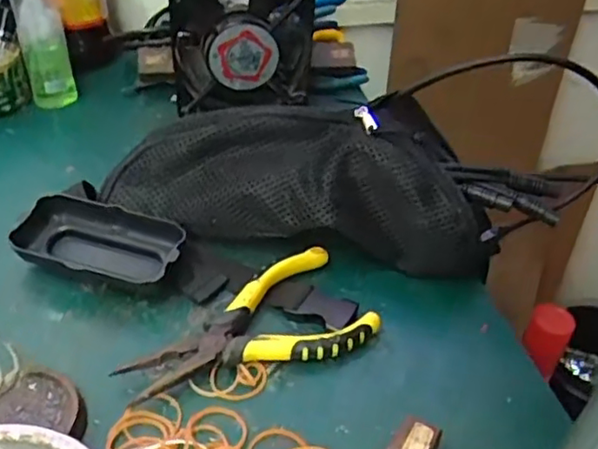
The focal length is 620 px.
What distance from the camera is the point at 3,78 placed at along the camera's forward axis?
1.725ft

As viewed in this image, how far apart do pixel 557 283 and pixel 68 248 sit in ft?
3.106

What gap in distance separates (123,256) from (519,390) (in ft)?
0.864

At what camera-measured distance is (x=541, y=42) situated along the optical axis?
2.644ft

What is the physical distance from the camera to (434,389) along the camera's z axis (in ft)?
1.177

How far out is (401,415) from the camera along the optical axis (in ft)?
1.130

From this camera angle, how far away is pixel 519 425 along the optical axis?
0.336m

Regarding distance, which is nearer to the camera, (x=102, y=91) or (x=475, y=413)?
(x=475, y=413)

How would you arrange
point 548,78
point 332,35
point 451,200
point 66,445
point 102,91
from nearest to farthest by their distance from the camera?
point 66,445, point 451,200, point 102,91, point 332,35, point 548,78

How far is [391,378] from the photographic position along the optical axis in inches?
14.30

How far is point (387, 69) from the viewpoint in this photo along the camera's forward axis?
815mm

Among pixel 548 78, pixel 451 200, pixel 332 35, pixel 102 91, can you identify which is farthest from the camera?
pixel 548 78

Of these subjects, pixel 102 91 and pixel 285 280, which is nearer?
pixel 285 280

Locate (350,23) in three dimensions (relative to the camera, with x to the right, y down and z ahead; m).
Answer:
(0.061, -0.237, 0.729)

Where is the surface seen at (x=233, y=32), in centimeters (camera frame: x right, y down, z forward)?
(-5.3, -15.6, 50.2)

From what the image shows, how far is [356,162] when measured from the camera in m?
0.399

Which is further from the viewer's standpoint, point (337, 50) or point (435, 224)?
point (337, 50)

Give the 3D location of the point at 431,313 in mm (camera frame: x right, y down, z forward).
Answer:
(86, 58, 399)

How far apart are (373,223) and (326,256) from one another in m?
0.040

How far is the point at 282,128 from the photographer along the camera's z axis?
41.2 centimetres

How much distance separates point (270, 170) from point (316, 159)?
1.23 inches

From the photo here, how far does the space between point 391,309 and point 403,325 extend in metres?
0.014

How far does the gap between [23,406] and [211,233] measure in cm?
15.8
